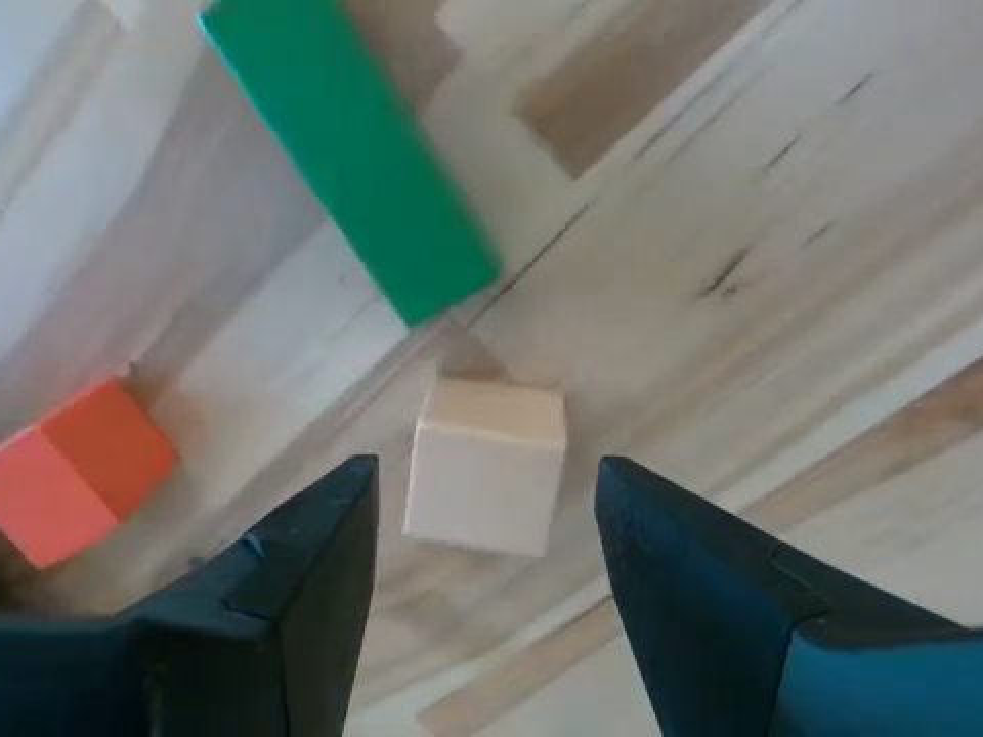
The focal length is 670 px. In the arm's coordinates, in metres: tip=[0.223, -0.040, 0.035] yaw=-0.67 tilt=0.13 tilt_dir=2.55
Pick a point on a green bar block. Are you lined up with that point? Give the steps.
Green bar block: pixel (291, 44)
Spot straight below the gripper: (506, 409)
Error right in the image ≈ -0.042 m
Error up in the image ≈ 0.071 m
Image right, in the arm's axes = (cos(yaw), sin(yaw)) = (cos(-0.67), sin(-0.67)) = (0.784, -0.621)
Image up, in the arm's axes = (-sin(yaw), cos(yaw)) = (0.621, 0.784)
Move = error right × image right + error up × image up = -0.042 × (0.784, -0.621) + 0.071 × (0.621, 0.784) = (0.011, 0.082) m
New position = tip + move = (0.223, -0.040) + (0.011, 0.082) = (0.234, 0.042) m
Distance to move = √(0.011² + 0.082²) = 0.083 m
Lined up (within 0.02 m)? 0.083 ≥ 0.02, so no
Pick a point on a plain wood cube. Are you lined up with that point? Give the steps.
Plain wood cube: pixel (490, 426)
Spot straight below the gripper: (506, 409)
Error right in the image ≈ -0.003 m
Error up in the image ≈ -0.002 m
Image right, in the arm's axes = (cos(yaw), sin(yaw)) = (cos(-0.67), sin(-0.67)) = (0.784, -0.621)
Image up, in the arm's axes = (-sin(yaw), cos(yaw)) = (0.621, 0.784)
Move = error right × image right + error up × image up = -0.003 × (0.784, -0.621) + (-0.002) × (0.621, 0.784) = (-0.004, 0.000) m
New position = tip + move = (0.223, -0.040) + (-0.004, 0.000) = (0.219, -0.040) m
Distance to move = √((-0.004)² + 0.000²) = 0.004 m
Lined up (within 0.02 m)? 0.004 < 0.02, so yes
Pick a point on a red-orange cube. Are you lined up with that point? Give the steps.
Red-orange cube: pixel (62, 482)
Spot straight below the gripper: (506, 409)
Error right in the image ≈ -0.098 m
Error up in the image ≈ -0.018 m
Image right, in the arm's axes = (cos(yaw), sin(yaw)) = (cos(-0.67), sin(-0.67)) = (0.784, -0.621)
Image up, in the arm's axes = (-sin(yaw), cos(yaw)) = (0.621, 0.784)
Move = error right × image right + error up × image up = -0.098 × (0.784, -0.621) + (-0.018) × (0.621, 0.784) = (-0.088, 0.047) m
New position = tip + move = (0.223, -0.040) + (-0.088, 0.047) = (0.135, 0.007) m
Distance to move = √((-0.088)² + 0.047²) = 0.100 m
Lined up (within 0.02 m)? 0.100 ≥ 0.02, so no
